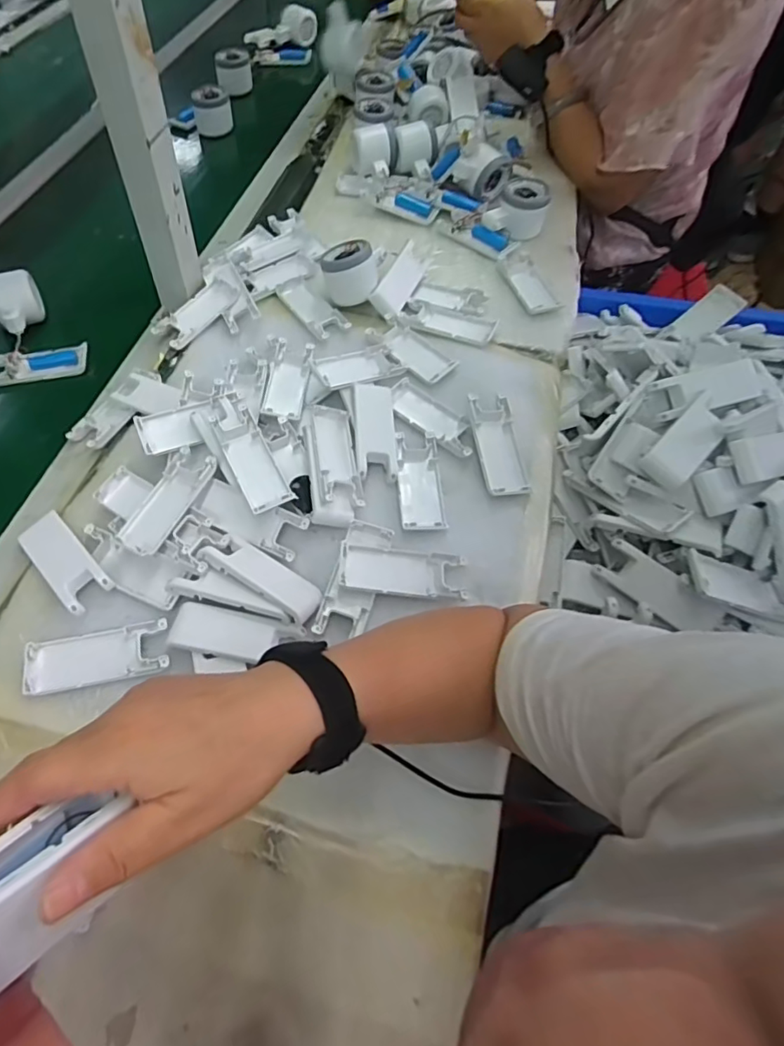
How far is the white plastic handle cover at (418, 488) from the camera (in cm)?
52.1
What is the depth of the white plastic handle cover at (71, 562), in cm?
47.3
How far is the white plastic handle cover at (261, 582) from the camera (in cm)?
46.2
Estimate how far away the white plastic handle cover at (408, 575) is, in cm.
46.6
